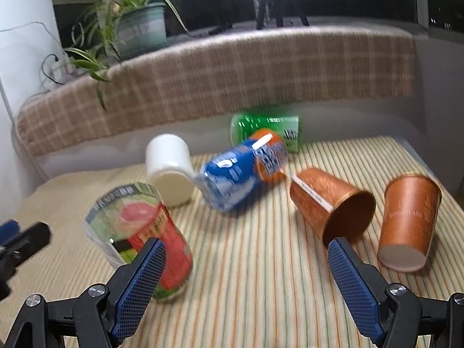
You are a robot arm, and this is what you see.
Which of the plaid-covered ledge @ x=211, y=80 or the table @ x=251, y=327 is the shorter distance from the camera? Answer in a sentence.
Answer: Of the two, the plaid-covered ledge @ x=211, y=80 and the table @ x=251, y=327, the one nearest the camera is the table.
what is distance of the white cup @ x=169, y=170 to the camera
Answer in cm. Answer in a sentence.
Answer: In camera coordinates, the white cup @ x=169, y=170 has a depth of 30.1 cm.
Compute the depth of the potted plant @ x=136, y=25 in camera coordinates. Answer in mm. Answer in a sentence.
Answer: The potted plant @ x=136, y=25 lies at roughly 427 mm from the camera.
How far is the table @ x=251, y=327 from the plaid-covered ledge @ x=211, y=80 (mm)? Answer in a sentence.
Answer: From the table @ x=251, y=327 to the plaid-covered ledge @ x=211, y=80 it is 365 mm.
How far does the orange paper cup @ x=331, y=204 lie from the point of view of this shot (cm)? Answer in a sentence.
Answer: In this image, the depth of the orange paper cup @ x=331, y=204 is roughly 21.2 cm.
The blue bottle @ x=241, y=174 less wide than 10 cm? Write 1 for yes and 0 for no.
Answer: 1
